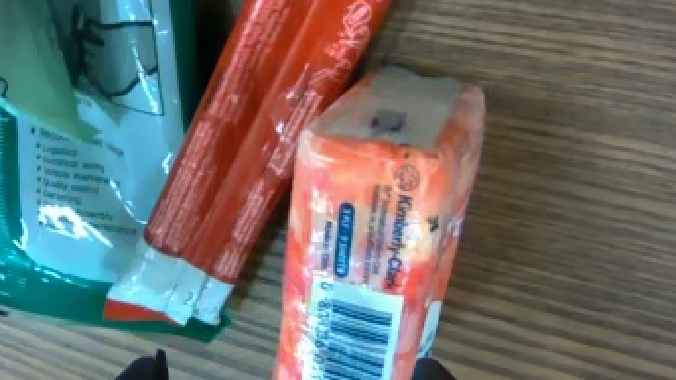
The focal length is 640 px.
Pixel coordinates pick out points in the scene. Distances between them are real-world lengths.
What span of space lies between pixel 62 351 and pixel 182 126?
0.118 meters

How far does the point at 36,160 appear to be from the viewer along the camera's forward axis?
0.179m

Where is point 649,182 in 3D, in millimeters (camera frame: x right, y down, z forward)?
(67, -2, 143)

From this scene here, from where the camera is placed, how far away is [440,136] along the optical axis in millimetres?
107

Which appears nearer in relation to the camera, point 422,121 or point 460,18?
point 422,121

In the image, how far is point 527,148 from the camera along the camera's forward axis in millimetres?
148

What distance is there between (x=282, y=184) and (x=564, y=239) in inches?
2.63

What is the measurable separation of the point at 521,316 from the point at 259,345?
0.077 meters

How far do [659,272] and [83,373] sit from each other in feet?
0.616

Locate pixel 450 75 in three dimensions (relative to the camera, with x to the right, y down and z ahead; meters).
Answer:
(0.025, -0.026, 0.146)

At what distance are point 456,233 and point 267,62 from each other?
5.5 centimetres

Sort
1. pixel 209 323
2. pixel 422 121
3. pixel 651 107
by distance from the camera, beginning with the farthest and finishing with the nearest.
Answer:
pixel 209 323
pixel 651 107
pixel 422 121

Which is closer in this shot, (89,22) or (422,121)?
(422,121)

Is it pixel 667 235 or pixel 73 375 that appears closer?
pixel 667 235

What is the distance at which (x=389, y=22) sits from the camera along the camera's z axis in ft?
0.478

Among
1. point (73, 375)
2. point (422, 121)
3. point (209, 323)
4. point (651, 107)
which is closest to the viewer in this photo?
point (422, 121)

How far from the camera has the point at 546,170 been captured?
0.149 metres

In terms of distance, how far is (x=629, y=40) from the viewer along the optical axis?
133 millimetres

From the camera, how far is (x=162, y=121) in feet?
0.517

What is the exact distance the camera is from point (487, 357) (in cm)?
17.2

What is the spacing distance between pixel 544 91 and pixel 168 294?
0.344 feet

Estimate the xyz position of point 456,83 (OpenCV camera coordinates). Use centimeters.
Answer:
(2.5, -2.3, 14.0)

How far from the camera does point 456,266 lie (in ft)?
0.540
